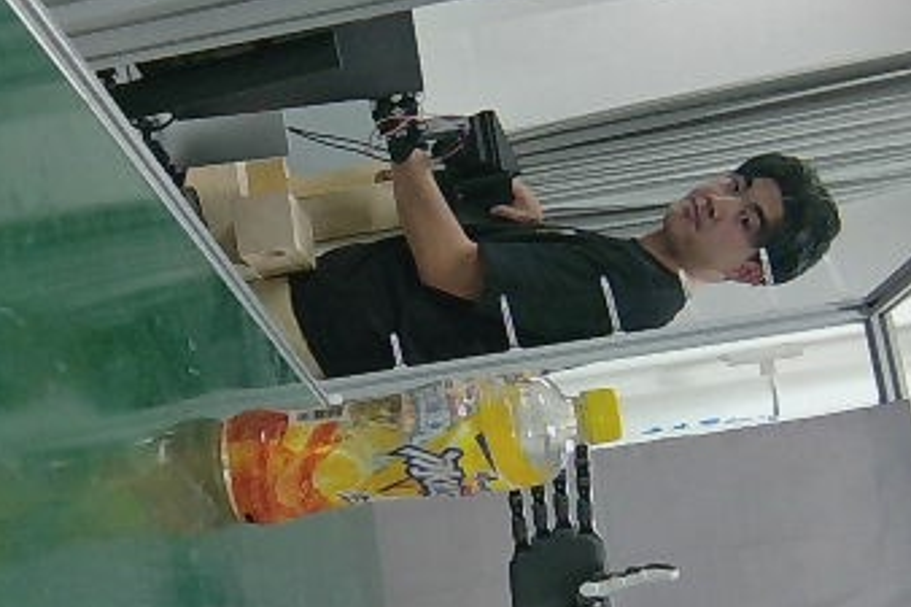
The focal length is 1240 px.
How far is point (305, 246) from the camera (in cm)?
205.5
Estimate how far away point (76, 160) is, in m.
0.475
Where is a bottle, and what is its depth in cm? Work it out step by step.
Position in the image: (330, 457)
Opposite edges: (413, 390), (428, 494)
Span in pixels = √((428 - 413)² + (494 - 390)²) = 105 px
True span ≈ 6.0 cm
Distance from the camera = focal length · true span / span in pixels = 1240 · 6.0 / 105 = 70.9 cm
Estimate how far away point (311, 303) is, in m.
2.026
